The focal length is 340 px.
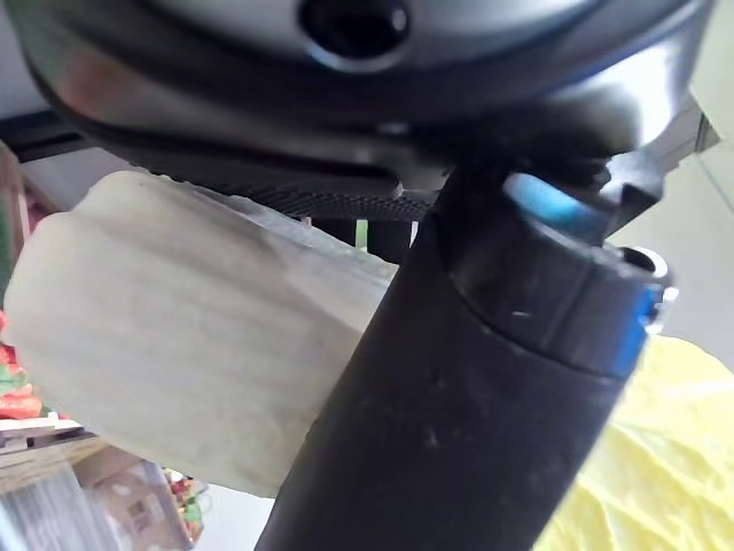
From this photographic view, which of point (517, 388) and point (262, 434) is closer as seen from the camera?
point (517, 388)

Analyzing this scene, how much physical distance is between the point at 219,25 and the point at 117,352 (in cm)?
6.1

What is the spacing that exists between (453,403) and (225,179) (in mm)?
54

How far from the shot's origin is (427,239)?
0.170 ft

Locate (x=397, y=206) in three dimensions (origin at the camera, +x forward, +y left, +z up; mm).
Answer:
(77, -3, 20)

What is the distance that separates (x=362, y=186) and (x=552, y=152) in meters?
0.030

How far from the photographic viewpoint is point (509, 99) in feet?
0.148

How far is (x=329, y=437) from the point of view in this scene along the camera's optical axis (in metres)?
0.053

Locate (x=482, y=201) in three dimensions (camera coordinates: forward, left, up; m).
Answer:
(0.048, -0.014, 0.013)

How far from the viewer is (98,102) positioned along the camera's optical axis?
4.7 cm

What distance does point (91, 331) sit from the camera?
0.067 metres

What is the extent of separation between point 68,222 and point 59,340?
0.024m

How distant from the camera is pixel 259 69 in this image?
1.71 inches

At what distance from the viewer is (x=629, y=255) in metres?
0.045

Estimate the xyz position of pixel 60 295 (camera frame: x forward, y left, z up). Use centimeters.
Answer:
(6.4, 6.1, 0.0)

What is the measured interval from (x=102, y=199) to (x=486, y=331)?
0.080m

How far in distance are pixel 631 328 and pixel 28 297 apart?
0.098 m

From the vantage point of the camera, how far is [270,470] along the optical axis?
0.221ft

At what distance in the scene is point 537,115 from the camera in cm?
4.7

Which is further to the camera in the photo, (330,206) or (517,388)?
(330,206)
